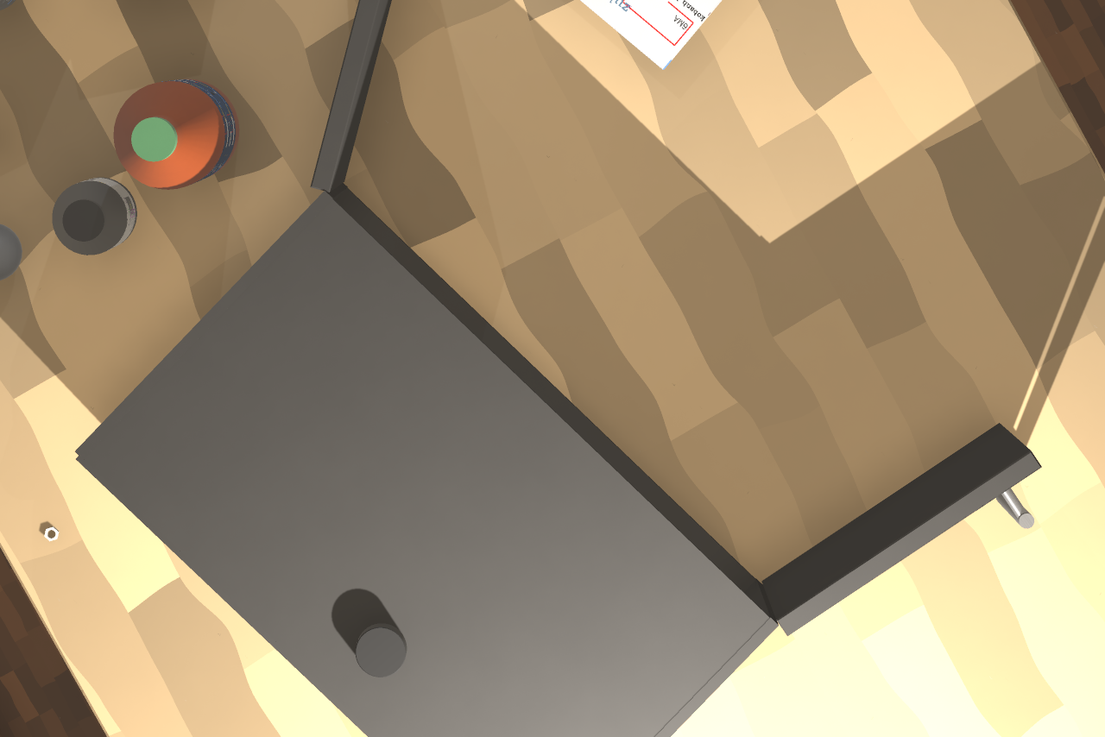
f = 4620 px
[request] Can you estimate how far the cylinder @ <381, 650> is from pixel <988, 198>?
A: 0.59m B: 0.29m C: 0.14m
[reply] A
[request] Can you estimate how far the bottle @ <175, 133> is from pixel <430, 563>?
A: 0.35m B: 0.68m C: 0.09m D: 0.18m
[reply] A
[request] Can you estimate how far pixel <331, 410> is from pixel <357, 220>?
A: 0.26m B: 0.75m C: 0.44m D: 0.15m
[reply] A
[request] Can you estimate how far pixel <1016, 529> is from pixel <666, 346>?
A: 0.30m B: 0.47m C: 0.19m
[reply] A
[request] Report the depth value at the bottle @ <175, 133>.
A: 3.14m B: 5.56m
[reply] A
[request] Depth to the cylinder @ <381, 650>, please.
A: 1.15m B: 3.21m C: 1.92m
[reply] B
